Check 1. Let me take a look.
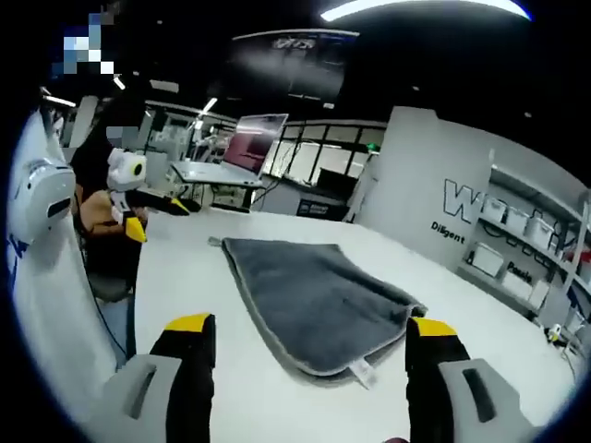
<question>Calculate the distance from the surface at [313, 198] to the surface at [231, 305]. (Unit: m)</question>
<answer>2.39 m.</answer>
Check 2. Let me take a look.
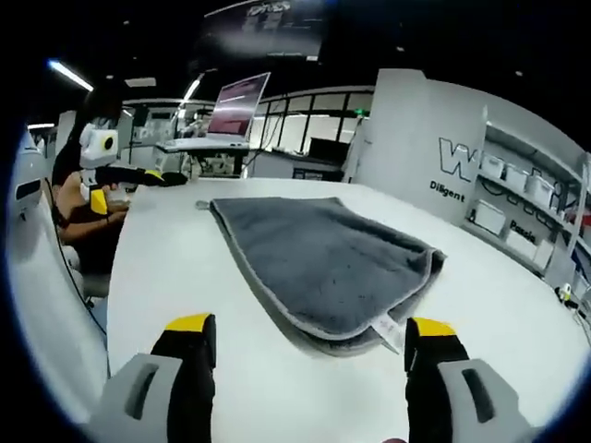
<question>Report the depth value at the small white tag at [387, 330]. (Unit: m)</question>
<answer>0.17 m.</answer>
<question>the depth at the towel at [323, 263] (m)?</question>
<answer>0.24 m.</answer>
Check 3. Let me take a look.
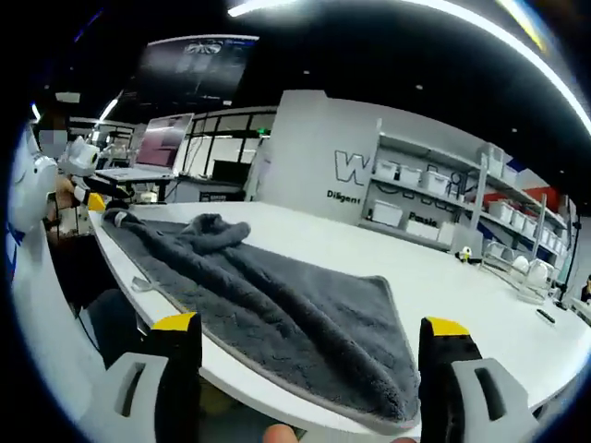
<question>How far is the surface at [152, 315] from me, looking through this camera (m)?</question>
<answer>0.15 m.</answer>
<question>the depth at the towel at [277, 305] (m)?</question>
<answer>0.23 m.</answer>
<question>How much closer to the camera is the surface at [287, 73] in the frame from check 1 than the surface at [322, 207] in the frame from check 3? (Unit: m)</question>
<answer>2.54 m.</answer>
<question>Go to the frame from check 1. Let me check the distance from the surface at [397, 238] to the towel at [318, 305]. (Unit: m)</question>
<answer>2.74 m.</answer>
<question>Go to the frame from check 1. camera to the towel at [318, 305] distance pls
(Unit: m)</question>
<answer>0.30 m.</answer>
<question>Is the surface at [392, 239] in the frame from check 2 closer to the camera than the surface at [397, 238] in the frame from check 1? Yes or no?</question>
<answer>Yes.</answer>
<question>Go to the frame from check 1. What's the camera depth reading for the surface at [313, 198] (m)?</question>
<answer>2.57 m.</answer>
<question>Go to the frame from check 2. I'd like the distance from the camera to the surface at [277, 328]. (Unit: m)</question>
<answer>0.15 m.</answer>
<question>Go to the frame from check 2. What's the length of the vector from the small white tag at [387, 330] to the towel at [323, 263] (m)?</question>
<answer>0.11 m.</answer>
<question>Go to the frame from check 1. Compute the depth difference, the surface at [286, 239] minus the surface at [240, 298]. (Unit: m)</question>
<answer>0.31 m.</answer>
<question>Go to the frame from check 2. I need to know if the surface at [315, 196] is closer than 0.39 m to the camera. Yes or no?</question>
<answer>No.</answer>
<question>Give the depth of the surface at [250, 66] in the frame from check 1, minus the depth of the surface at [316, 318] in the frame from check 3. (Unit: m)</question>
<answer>0.35 m.</answer>
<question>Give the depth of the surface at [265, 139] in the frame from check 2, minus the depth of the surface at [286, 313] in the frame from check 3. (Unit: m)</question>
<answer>5.36 m.</answer>
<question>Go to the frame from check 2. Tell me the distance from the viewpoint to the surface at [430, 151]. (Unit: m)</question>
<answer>2.13 m.</answer>
